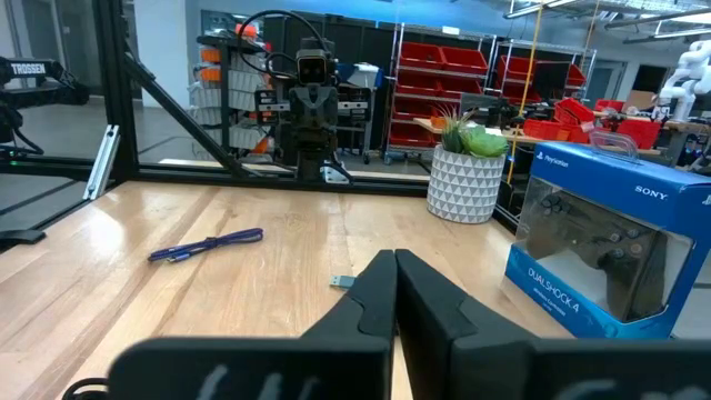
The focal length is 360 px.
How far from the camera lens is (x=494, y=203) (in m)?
0.666

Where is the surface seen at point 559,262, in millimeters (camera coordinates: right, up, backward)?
(232, -68, -406)

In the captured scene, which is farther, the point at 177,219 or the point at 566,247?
the point at 177,219

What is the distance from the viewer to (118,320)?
334 millimetres

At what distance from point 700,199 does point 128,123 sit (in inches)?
32.29

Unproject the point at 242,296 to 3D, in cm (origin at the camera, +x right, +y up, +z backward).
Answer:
(-12.3, -10.1, -38.9)

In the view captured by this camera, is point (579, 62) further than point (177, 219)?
Yes

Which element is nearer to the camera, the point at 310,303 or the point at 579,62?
the point at 310,303

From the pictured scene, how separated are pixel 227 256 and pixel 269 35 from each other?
3.565 metres

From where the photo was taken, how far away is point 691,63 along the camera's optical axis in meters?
2.602

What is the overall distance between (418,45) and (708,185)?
420.1cm

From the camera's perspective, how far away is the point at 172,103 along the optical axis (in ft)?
2.187

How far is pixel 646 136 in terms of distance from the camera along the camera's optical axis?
262.1 cm

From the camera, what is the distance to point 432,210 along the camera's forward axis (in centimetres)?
68.3

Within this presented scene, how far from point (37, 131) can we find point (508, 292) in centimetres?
502.4

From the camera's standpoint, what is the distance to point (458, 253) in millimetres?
537

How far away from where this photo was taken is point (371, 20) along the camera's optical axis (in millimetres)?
4050
